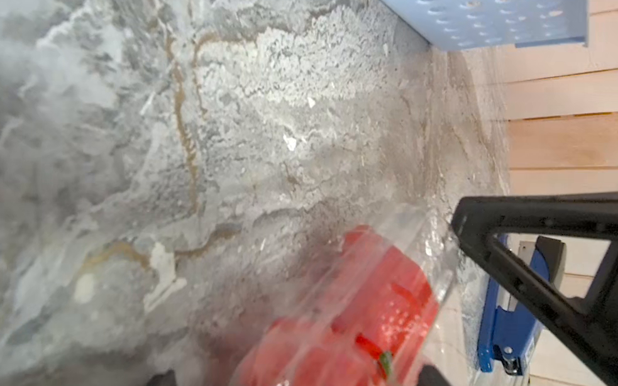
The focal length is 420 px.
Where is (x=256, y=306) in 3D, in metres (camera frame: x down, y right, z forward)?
(0.031, -0.016, 0.129)

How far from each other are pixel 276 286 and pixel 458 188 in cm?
22.0

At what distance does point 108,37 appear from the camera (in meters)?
0.085

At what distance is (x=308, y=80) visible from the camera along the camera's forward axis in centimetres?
14.8

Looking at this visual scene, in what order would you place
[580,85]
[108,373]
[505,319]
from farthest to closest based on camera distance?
[580,85], [505,319], [108,373]

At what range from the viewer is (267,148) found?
130 mm

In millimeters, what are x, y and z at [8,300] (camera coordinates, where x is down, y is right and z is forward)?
(17, -52, 73)

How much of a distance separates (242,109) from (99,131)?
0.044 metres

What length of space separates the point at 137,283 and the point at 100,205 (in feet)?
0.062

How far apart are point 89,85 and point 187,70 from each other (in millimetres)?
26

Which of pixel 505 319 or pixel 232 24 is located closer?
pixel 232 24

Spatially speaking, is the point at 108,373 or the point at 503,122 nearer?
the point at 108,373

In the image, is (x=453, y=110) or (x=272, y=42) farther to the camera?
(x=453, y=110)

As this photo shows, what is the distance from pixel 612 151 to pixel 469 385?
14.66 inches

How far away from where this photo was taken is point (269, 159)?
0.131 m

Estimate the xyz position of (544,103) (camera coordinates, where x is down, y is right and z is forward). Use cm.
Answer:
(-11.5, 31.5, 57.0)

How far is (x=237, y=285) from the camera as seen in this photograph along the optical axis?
121 millimetres

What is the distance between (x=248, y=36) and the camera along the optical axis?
12.0 cm

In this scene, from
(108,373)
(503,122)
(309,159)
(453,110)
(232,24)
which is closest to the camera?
(108,373)

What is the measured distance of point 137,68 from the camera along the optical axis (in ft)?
0.298

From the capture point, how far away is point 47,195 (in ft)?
0.253

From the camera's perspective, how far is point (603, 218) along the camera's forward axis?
0.503 ft

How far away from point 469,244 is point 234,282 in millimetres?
99
